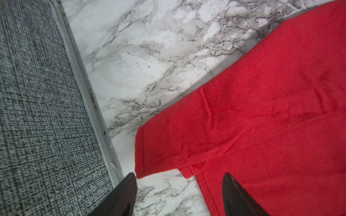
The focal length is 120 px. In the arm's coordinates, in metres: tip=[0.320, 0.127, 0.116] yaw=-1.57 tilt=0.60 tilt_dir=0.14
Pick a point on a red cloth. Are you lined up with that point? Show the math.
Red cloth: at (262, 112)
Going straight down, the gripper lands at: (181, 157)
Offset right in the image ≈ 0.119 m
Offset up in the image ≈ 0.058 m
Image right, in the arm's axes = (cos(yaw), sin(yaw)) = (cos(-1.57), sin(-1.57)) = (0.001, -1.000)
Image up, in the arm's axes = (-sin(yaw), cos(yaw)) = (1.000, 0.001)
Move = offset right × image right + offset up × image up = 0.119 × (0.001, -1.000) + 0.058 × (1.000, 0.001) = (0.058, -0.119) m
New position = tip + move = (0.320, 0.127) + (0.058, -0.119) = (0.378, 0.008) m
Distance to move = √(0.058² + (-0.119)²) = 0.132 m
Lined up (within 0.02 m)? 0.132 ≥ 0.02, so no
